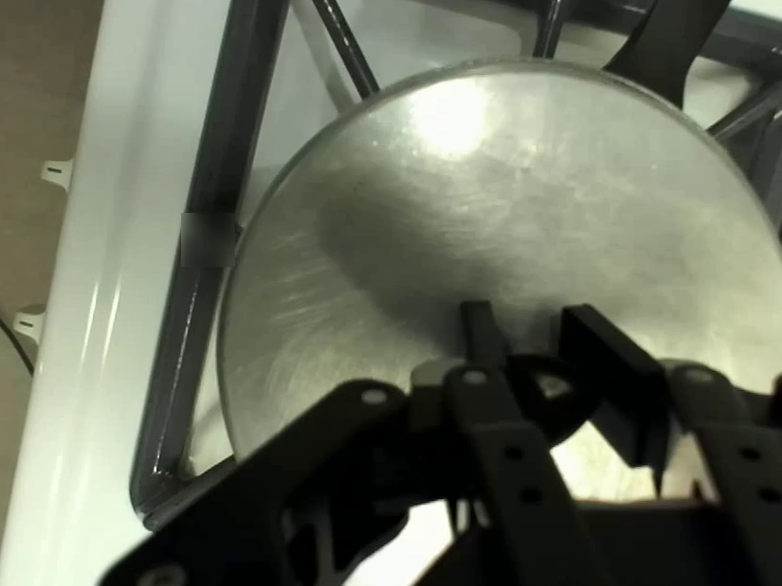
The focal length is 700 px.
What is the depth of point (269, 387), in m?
0.169
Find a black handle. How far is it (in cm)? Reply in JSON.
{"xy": [682, 1], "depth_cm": 19.7}
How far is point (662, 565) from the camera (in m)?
0.085
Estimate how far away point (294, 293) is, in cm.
16.8
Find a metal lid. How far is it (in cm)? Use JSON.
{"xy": [518, 186], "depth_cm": 16.8}
